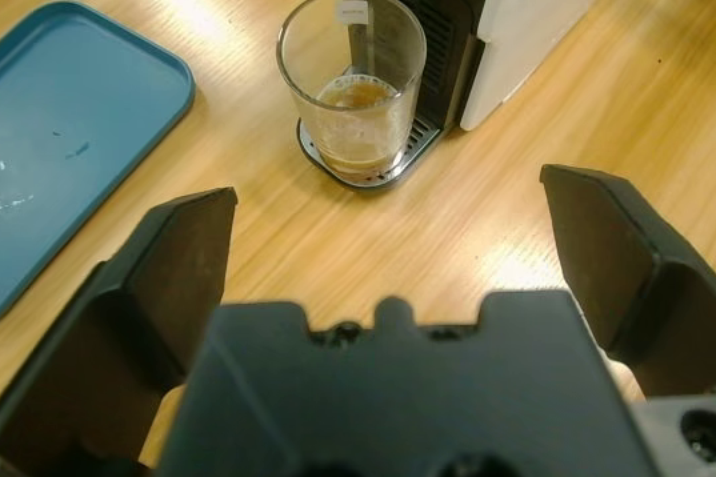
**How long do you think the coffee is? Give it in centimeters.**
6.4 cm

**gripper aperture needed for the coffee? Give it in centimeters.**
4.2 cm

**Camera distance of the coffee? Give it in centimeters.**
19.9 cm

